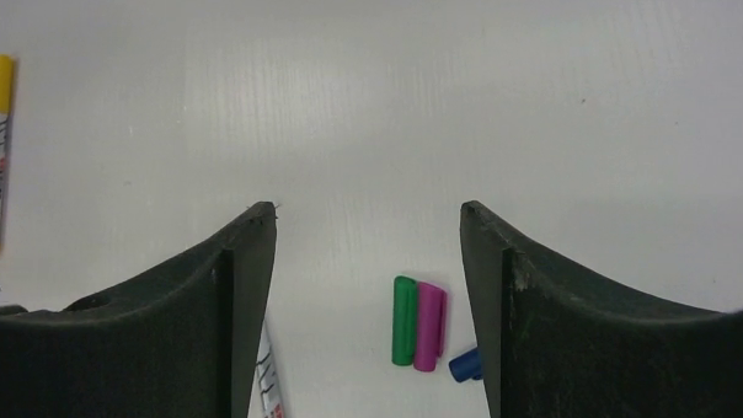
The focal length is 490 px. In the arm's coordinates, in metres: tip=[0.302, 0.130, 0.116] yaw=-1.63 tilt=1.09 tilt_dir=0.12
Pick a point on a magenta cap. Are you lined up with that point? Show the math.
Magenta cap: at (432, 299)
Spot straight below the gripper: (433, 224)
Offset right in the image ≈ 0.000 m
Offset up in the image ≈ -0.036 m
Image right, in the arm's axes = (cos(yaw), sin(yaw)) = (cos(-1.63), sin(-1.63)) = (-0.059, -0.998)
Image up, in the arm's axes = (-sin(yaw), cos(yaw)) = (0.998, -0.059)
Move = offset right × image right + offset up × image up = 0.000 × (-0.059, -0.998) + (-0.036) × (0.998, -0.059) = (-0.036, 0.002) m
New position = tip + move = (0.302, 0.130) + (-0.036, 0.002) = (0.266, 0.132) m
Length of the move = √((-0.036)² + 0.002²) = 0.036 m
Lined up (within 0.02 m)? 0.036 ≥ 0.02, so no
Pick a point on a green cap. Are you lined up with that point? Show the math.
Green cap: at (405, 287)
Spot straight below the gripper: (433, 224)
Offset right in the image ≈ -0.013 m
Offset up in the image ≈ -0.031 m
Image right, in the arm's axes = (cos(yaw), sin(yaw)) = (cos(-1.63), sin(-1.63)) = (-0.059, -0.998)
Image up, in the arm's axes = (-sin(yaw), cos(yaw)) = (0.998, -0.059)
Move = offset right × image right + offset up × image up = -0.013 × (-0.059, -0.998) + (-0.031) × (0.998, -0.059) = (-0.030, 0.015) m
New position = tip + move = (0.302, 0.130) + (-0.030, 0.015) = (0.272, 0.145) m
Length of the move = √((-0.030)² + 0.015²) = 0.034 m
Lined up (within 0.02 m)? 0.034 ≥ 0.02, so no
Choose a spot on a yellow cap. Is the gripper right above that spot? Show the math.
Yellow cap: at (0, 63)
Spot straight below the gripper: (433, 224)
Offset right in the image ≈ -0.304 m
Offset up in the image ≈ 0.116 m
Image right, in the arm's axes = (cos(yaw), sin(yaw)) = (cos(-1.63), sin(-1.63)) = (-0.059, -0.998)
Image up, in the arm's axes = (-sin(yaw), cos(yaw)) = (0.998, -0.059)
Move = offset right × image right + offset up × image up = -0.304 × (-0.059, -0.998) + 0.116 × (0.998, -0.059) = (0.134, 0.297) m
New position = tip + move = (0.302, 0.130) + (0.134, 0.297) = (0.436, 0.427) m
Length of the move = √(0.134² + 0.297²) = 0.326 m
Lined up (within 0.02 m)? 0.326 ≥ 0.02, so no
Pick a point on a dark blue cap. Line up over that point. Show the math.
Dark blue cap: at (465, 366)
Spot straight below the gripper: (433, 224)
Offset right in the image ≈ 0.014 m
Offset up in the image ≈ -0.067 m
Image right, in the arm's axes = (cos(yaw), sin(yaw)) = (cos(-1.63), sin(-1.63)) = (-0.059, -0.998)
Image up, in the arm's axes = (-sin(yaw), cos(yaw)) = (0.998, -0.059)
Move = offset right × image right + offset up × image up = 0.014 × (-0.059, -0.998) + (-0.067) × (0.998, -0.059) = (-0.068, -0.010) m
New position = tip + move = (0.302, 0.130) + (-0.068, -0.010) = (0.234, 0.120) m
Length of the move = √((-0.068)² + (-0.010)²) = 0.069 m
Lined up already (within 0.02 m)? 0.069 ≥ 0.02, so no
